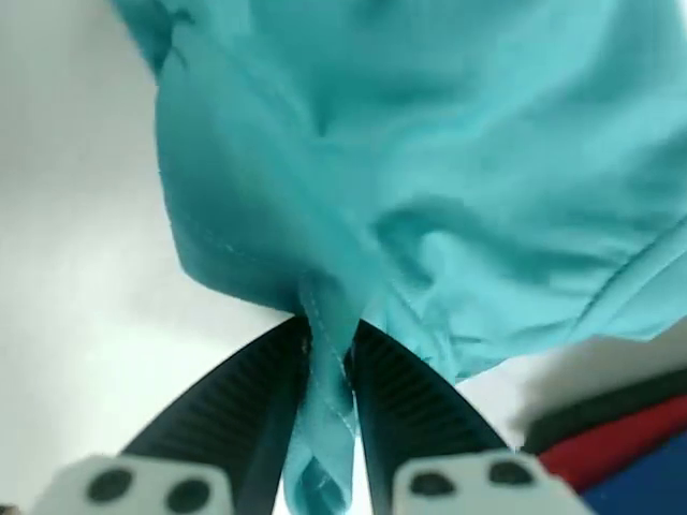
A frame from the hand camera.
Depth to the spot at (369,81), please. about 13.1cm
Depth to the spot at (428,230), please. about 14.6cm
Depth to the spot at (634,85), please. about 13.5cm
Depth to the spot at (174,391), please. about 18.4cm
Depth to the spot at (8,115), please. about 14.7cm
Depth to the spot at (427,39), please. about 12.7cm
